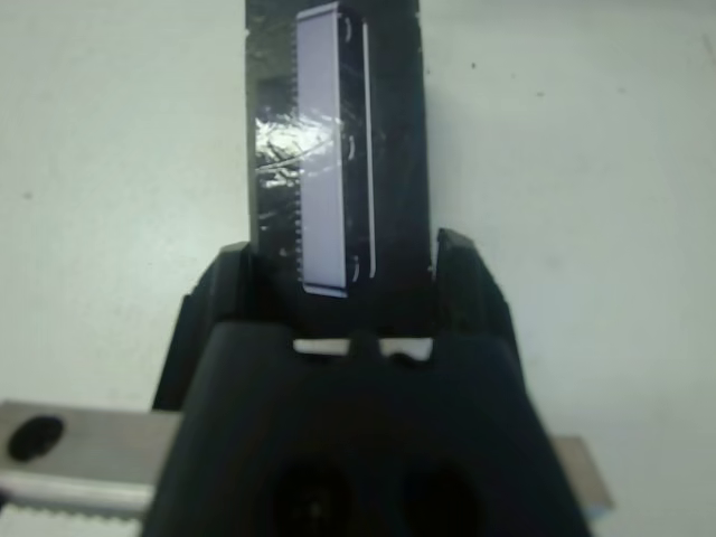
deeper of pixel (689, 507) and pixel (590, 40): pixel (590, 40)
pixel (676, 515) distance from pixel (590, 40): 18.0 centimetres
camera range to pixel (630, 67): 13.3 centimetres
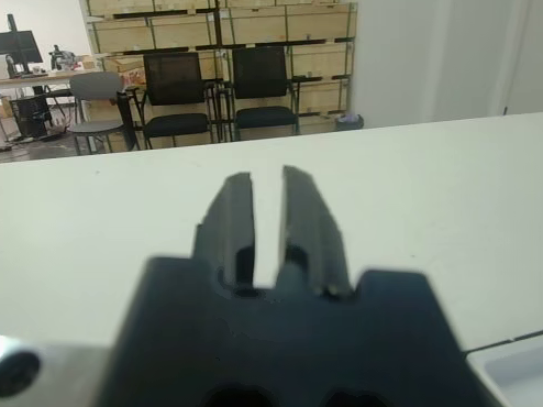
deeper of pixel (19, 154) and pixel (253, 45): pixel (19, 154)
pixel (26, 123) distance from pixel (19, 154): 40.6 centimetres
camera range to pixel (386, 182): 43.4 centimetres
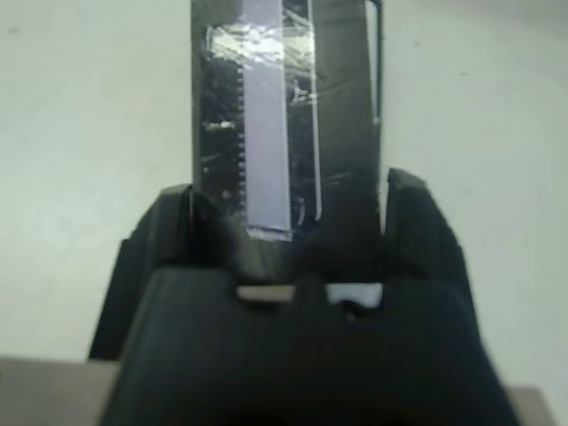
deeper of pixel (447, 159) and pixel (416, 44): pixel (416, 44)
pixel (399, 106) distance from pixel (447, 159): 3.4 centimetres
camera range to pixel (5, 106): 12.3 centimetres
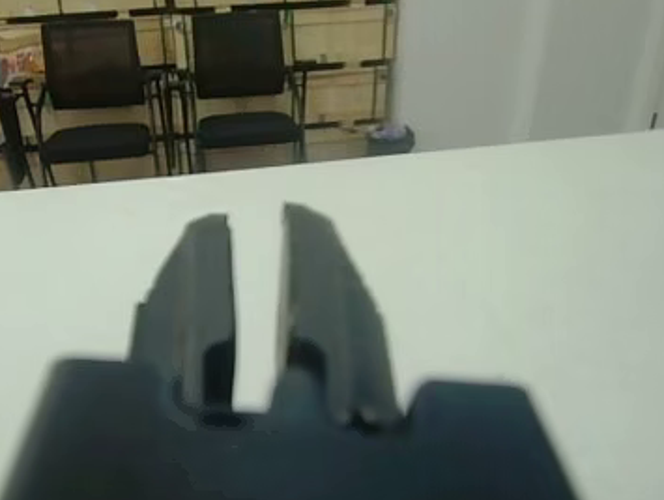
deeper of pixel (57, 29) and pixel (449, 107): pixel (449, 107)
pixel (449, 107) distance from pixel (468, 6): 43.6 centimetres
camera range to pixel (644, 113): 282.2 centimetres
